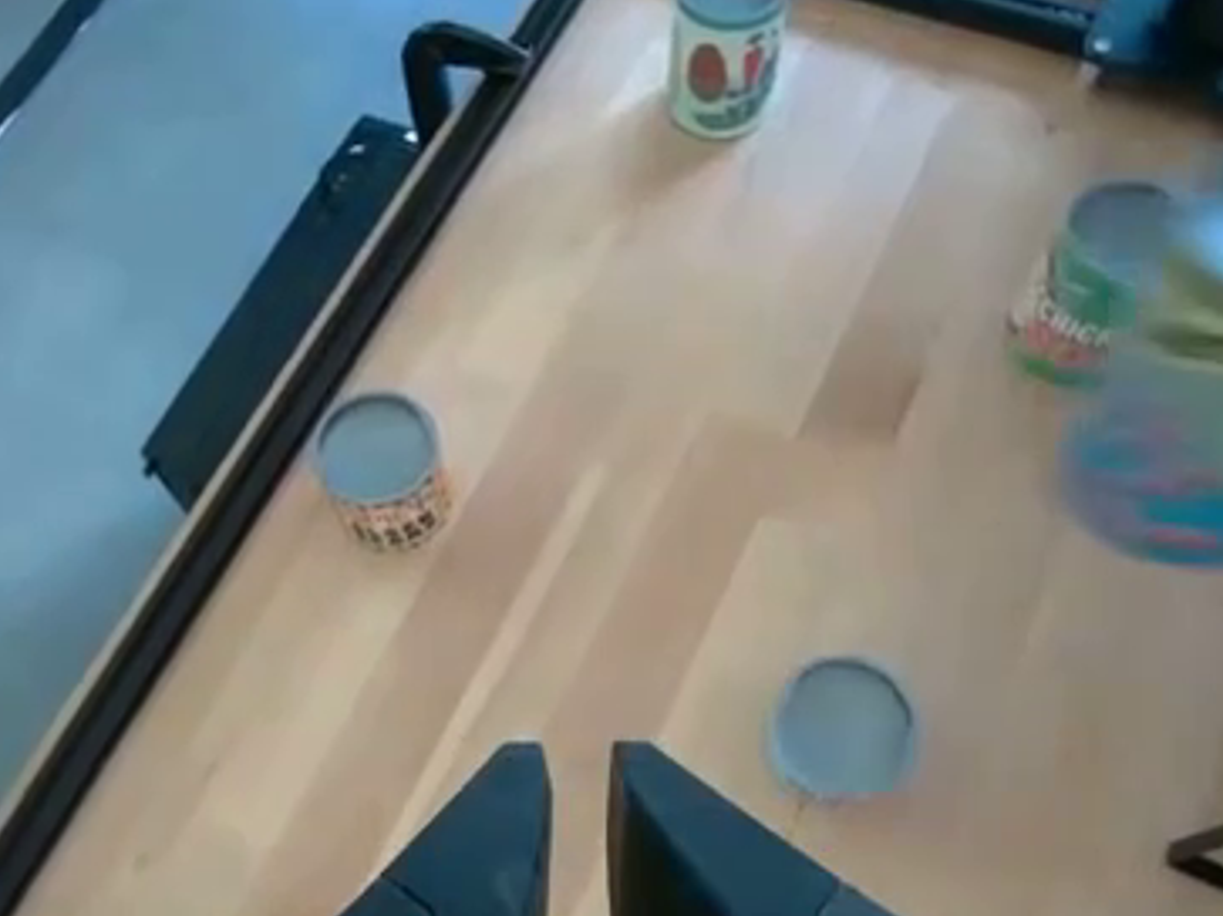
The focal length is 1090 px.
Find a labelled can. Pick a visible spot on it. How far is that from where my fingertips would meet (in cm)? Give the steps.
Where the fingertips would meet: at (573, 791), depth ≈ 11.0 cm
Labelled can: at (375, 442), depth ≈ 54.7 cm
Ahead = object depth - fingertip depth = 54.7 - 11.0 = 43.7 cm
Right of the fingertips ≈ -5.9 cm
Down from the fingertips ≈ -9.8 cm
Distance = sqrt(ahead^2 + right^2 + down^2) = sqrt(43.7^2 + (-5.9)^2 + (-9.8)^2) = 45.2 cm
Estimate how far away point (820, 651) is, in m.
0.538
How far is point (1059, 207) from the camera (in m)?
0.620
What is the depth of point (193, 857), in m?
0.533
